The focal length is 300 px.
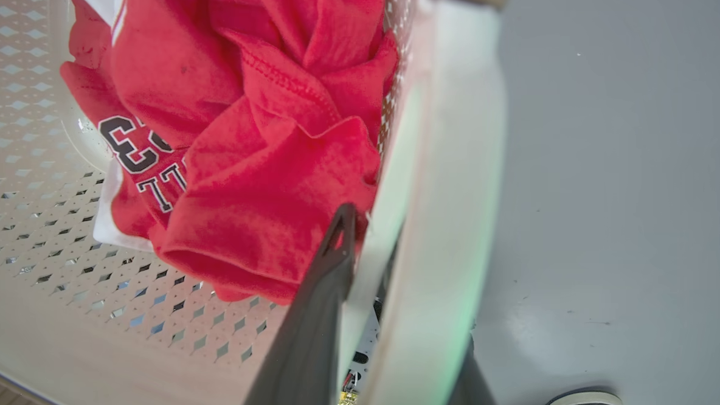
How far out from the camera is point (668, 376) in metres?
0.537

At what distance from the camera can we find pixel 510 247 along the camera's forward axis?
47.6 cm

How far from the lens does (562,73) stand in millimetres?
369

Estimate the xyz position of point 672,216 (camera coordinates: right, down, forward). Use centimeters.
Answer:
(45.5, 2.1, 41.9)

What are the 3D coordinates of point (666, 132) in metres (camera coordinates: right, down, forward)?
(0.402, -0.092, 0.375)

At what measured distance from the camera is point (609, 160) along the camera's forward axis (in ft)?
1.316

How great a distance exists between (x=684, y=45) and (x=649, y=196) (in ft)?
0.648

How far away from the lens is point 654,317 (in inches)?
19.27

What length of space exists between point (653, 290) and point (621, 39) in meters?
0.395

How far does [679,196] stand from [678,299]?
19.4 cm

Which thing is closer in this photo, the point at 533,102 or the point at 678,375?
the point at 533,102

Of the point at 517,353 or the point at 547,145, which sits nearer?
the point at 547,145

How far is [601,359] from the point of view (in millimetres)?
539

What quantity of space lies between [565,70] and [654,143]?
16.1cm

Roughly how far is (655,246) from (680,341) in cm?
22.1

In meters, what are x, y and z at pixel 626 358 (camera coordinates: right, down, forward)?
(0.485, 0.285, 0.531)

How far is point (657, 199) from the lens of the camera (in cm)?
41.2

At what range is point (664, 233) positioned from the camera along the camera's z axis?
430 millimetres

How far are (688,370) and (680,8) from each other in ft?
2.043

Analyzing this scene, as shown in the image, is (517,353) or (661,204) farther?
(517,353)

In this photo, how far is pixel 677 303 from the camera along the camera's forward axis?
47.3 centimetres
